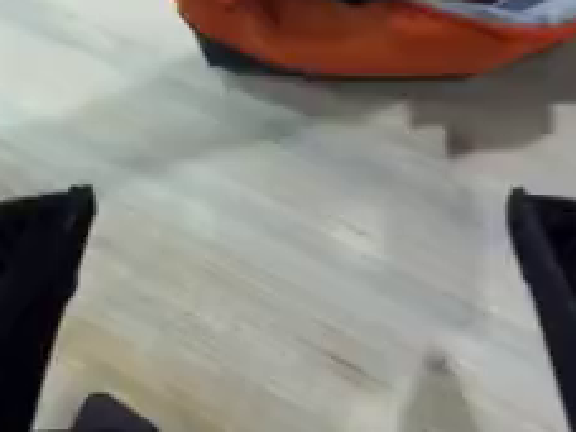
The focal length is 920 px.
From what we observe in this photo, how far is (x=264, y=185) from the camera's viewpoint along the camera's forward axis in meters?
0.494

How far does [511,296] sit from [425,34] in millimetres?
132

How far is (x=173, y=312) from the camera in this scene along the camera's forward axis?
0.498 meters

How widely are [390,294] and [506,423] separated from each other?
0.080 m

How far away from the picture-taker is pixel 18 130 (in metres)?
0.550

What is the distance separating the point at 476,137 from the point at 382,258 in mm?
77

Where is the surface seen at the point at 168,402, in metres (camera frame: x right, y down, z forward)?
(-0.062, 0.096, 0.490)

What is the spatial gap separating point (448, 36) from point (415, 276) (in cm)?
12.2

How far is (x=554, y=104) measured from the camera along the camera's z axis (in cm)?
45.3

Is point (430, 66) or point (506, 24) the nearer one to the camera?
point (506, 24)

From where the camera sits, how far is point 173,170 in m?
0.513

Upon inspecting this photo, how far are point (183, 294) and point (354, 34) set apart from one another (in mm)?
168

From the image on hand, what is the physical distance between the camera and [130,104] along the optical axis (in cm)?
52.9

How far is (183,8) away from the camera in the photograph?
47.4 centimetres

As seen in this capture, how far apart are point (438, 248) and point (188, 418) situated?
0.155m

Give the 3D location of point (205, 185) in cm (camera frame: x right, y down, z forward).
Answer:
(-4.5, -1.7, 50.5)

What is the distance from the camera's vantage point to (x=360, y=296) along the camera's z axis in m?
0.467

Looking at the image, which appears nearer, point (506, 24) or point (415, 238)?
point (506, 24)

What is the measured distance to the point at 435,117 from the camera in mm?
471

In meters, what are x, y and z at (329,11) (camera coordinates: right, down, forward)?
(0.020, -0.097, 0.431)
